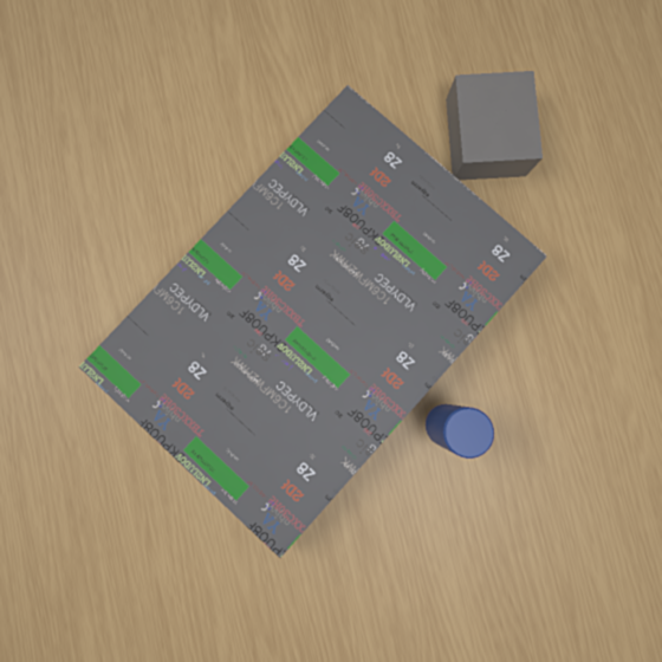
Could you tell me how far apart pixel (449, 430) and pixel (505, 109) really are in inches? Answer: 8
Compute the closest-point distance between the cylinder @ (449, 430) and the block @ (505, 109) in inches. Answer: 6
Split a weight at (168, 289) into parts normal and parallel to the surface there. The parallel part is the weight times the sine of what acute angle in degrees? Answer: 0
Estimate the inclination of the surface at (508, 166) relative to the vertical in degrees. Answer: 1
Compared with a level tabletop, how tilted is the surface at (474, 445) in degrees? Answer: 0
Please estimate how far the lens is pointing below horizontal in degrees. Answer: 84
